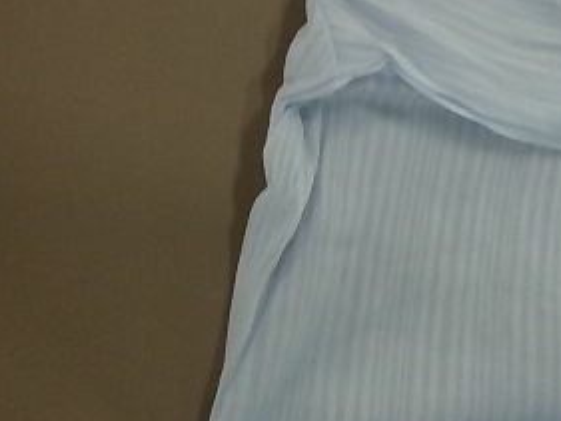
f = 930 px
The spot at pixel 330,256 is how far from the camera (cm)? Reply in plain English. Somewhere near 33 cm.
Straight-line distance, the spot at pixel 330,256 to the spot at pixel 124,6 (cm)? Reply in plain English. That's roughly 12 cm.
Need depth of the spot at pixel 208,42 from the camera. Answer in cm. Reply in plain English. Maybe 34 cm.
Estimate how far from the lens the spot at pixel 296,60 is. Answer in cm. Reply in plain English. Somewhere near 33 cm.
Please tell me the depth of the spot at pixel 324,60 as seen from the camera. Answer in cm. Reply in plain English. I'd say 33 cm.
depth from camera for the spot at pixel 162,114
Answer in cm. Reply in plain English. Around 33 cm.
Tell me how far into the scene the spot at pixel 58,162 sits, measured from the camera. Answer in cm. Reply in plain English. About 32 cm from the camera.
